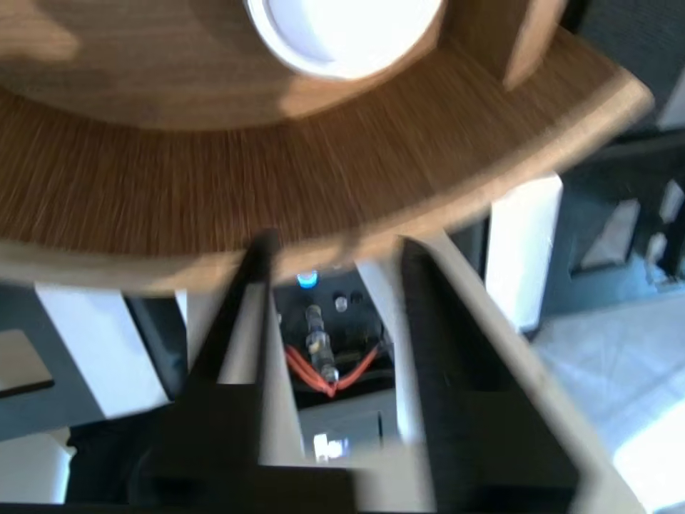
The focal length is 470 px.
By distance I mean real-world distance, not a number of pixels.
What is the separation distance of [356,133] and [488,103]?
6.6 cm

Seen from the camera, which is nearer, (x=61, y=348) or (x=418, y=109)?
(x=418, y=109)

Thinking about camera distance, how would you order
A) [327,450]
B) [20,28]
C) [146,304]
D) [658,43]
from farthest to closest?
[658,43], [327,450], [146,304], [20,28]

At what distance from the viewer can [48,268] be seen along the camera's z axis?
0.551 feet

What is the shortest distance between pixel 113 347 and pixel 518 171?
288 mm

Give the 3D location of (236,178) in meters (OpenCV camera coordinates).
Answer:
(-0.054, -0.040, 0.231)

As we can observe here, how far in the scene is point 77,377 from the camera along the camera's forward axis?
333mm

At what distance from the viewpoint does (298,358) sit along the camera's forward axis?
1.110 ft

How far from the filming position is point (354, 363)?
15.04 inches

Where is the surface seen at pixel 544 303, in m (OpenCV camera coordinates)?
(0.167, 0.039, 0.401)

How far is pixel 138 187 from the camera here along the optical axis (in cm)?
21.3

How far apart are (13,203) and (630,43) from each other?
0.656 meters

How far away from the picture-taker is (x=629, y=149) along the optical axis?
34.5 centimetres

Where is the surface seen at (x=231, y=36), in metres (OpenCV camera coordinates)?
(-0.056, -0.110, 0.228)

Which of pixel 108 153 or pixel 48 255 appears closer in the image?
pixel 48 255

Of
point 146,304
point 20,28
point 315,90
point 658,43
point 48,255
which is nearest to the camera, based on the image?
point 48,255

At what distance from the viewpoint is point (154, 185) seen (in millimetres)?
218

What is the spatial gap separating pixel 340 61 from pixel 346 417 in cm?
28.6

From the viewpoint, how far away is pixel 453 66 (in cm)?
23.7

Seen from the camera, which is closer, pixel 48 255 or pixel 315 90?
pixel 48 255

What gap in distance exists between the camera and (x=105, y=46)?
217 millimetres

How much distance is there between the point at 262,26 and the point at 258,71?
2.79 inches

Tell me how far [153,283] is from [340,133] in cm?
12.5
